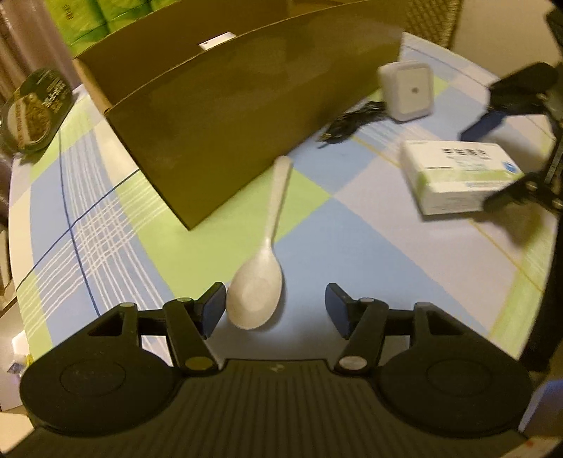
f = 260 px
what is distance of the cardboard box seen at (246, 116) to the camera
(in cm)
Somewhere near 17.3 centimeters.
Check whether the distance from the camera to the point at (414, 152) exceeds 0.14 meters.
Yes.
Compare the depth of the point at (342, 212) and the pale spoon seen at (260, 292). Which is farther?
Farther: the point at (342, 212)
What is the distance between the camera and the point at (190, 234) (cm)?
About 19.5 centimeters from the camera.
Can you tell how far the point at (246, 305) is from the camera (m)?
About 0.149 meters.
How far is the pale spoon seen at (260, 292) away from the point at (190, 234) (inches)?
approx 3.1 inches
